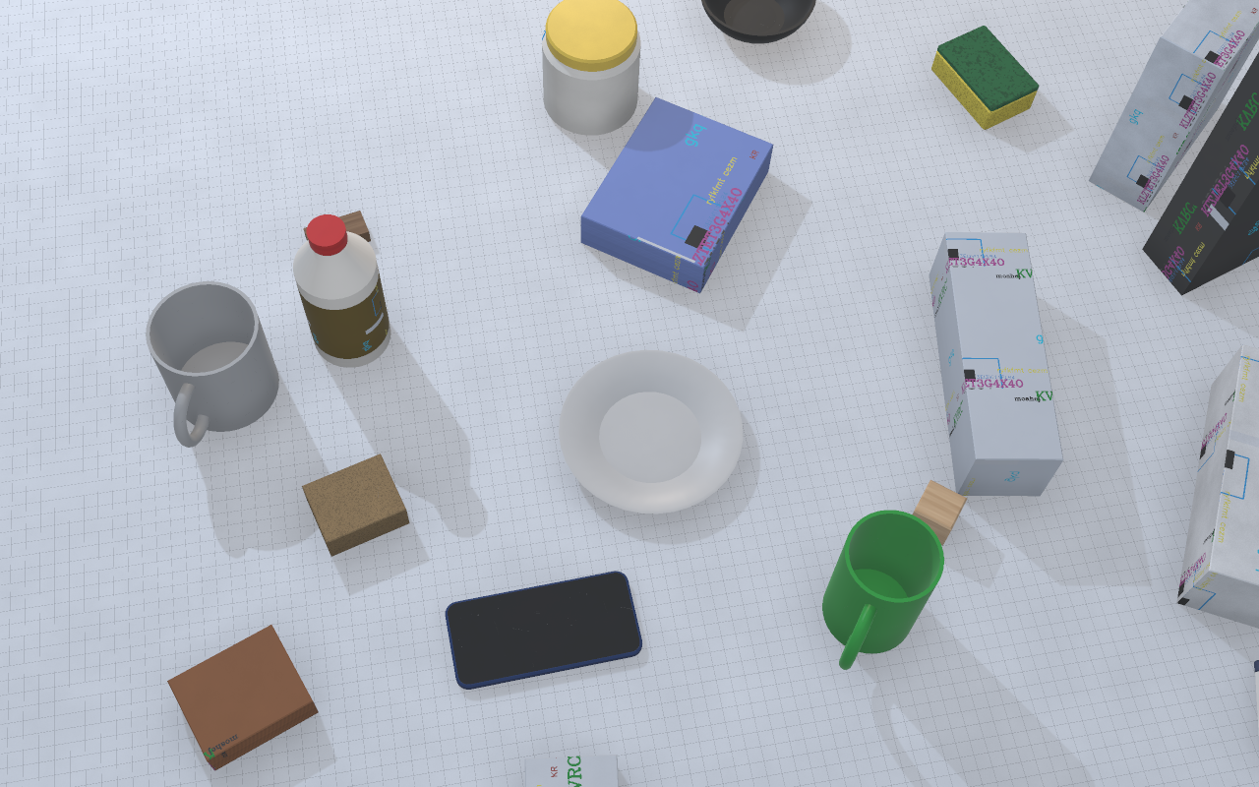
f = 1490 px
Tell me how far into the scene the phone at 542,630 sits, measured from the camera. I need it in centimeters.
115.0cm.
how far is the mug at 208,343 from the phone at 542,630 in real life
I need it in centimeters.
Roughly 38.5cm.
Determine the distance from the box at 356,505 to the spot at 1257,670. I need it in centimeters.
Just about 71.4cm.
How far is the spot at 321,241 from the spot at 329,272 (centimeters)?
That's roughly 3.0cm.
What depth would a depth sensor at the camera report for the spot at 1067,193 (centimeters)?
Roughly 137.9cm from the viewpoint.
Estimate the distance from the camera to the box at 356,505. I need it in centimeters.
That's 117.3cm.
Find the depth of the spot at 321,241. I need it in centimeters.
It's roughly 114.0cm from the lens.
